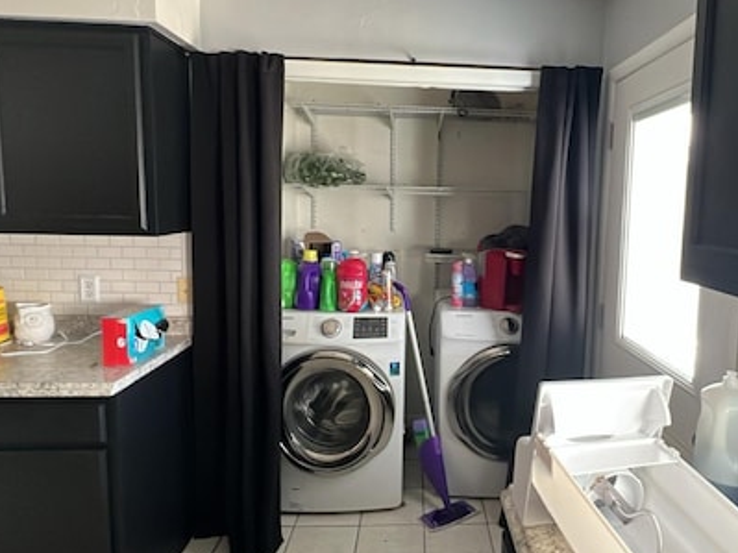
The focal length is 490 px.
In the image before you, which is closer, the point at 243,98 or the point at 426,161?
the point at 243,98

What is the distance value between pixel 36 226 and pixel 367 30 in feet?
5.14

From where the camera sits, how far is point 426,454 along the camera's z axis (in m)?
2.41

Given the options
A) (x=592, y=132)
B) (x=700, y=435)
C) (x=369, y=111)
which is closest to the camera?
(x=700, y=435)

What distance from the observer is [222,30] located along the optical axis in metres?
2.30

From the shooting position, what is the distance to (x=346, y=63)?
2240 mm

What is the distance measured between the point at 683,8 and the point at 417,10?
115 cm

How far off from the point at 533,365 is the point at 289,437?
47.0 inches

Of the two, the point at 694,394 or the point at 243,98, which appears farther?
the point at 243,98

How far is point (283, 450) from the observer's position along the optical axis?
2.44 m

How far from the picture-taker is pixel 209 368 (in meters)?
2.33

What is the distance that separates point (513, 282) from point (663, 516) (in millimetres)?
1533

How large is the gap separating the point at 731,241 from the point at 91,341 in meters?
2.39

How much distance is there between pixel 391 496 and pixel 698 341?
166 cm

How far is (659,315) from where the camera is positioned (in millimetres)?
1743

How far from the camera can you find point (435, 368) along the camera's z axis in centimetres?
251

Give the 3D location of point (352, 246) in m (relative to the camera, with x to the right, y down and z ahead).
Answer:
(-0.08, -0.18, 3.02)

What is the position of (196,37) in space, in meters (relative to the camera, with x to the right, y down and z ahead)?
(-0.74, -1.06, 2.29)

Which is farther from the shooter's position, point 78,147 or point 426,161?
point 426,161

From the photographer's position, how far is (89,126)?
2051 mm

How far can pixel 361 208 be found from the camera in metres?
2.97

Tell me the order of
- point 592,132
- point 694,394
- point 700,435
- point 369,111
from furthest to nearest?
point 369,111, point 592,132, point 694,394, point 700,435

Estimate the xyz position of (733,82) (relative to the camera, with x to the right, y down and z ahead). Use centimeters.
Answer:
(58, -31, 69)
